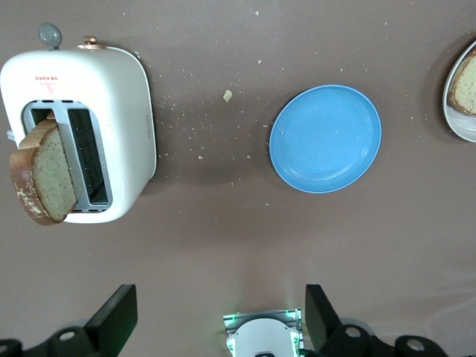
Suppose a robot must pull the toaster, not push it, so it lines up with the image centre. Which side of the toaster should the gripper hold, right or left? right
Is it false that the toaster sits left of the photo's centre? no
